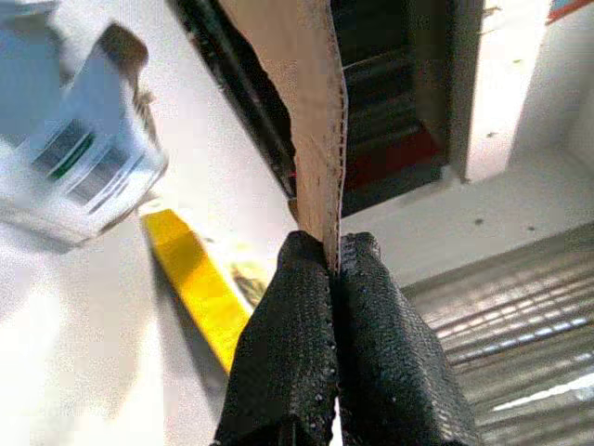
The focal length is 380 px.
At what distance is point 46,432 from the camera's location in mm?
133

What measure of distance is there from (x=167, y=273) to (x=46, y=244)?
82 mm

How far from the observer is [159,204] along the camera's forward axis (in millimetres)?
277

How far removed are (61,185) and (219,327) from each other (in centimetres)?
12.2

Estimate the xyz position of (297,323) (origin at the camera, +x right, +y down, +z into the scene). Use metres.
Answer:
(0.000, 0.017, 0.062)

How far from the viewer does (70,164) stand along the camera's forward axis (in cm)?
14.1

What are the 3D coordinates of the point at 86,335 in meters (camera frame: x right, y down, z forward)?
(-0.093, 0.051, 0.167)

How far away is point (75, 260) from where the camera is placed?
0.586 ft

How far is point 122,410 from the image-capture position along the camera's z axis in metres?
0.171

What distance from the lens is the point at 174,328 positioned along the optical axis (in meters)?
0.237

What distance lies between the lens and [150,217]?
10.03 inches

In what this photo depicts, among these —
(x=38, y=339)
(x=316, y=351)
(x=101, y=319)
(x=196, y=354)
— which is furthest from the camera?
(x=196, y=354)

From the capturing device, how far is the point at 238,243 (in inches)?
12.62

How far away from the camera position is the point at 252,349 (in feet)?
0.203

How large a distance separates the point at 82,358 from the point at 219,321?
8.2 cm

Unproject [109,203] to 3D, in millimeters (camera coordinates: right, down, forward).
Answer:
(-79, -7, 160)

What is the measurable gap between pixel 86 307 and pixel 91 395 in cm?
3.8

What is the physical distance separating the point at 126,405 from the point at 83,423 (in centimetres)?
2.7

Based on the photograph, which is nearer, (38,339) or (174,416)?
(38,339)

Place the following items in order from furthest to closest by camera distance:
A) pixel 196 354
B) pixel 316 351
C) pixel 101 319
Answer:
pixel 196 354
pixel 101 319
pixel 316 351

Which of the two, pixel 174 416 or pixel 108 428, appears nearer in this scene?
pixel 108 428

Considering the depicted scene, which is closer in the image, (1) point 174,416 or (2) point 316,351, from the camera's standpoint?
(2) point 316,351

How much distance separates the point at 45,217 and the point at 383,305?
144 millimetres
